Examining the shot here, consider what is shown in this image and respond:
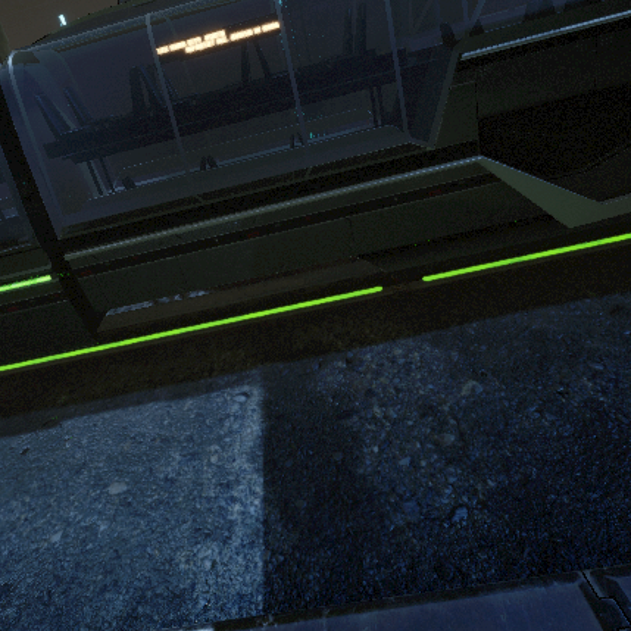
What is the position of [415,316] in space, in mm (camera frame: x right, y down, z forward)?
(1817, -4, 9206)

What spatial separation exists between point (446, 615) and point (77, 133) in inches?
304

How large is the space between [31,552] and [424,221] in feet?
24.5

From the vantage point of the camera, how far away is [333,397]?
769cm

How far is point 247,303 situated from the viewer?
9520 mm

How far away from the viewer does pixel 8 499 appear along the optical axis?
22.8 ft

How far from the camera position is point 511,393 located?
282 inches

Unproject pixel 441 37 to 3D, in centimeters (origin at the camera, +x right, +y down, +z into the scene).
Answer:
(220, -497, 838)

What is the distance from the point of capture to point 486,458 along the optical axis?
631 centimetres

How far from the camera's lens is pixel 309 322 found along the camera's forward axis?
9.69 m

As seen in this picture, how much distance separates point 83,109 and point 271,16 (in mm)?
4123

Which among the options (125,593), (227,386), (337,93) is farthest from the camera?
(227,386)

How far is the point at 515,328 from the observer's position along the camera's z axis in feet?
27.6

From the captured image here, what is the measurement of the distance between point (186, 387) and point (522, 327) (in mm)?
5943

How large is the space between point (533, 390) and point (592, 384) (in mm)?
744

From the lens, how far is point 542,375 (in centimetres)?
737

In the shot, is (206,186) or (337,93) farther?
(337,93)

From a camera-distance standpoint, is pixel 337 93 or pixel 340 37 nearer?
pixel 337 93

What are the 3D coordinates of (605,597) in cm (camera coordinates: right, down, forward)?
(222, 219, 417)

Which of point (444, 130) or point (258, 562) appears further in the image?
point (444, 130)

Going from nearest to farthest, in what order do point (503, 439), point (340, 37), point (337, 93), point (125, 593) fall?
point (125, 593) → point (503, 439) → point (337, 93) → point (340, 37)

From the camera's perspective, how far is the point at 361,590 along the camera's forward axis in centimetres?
516

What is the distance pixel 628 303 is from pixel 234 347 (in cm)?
688
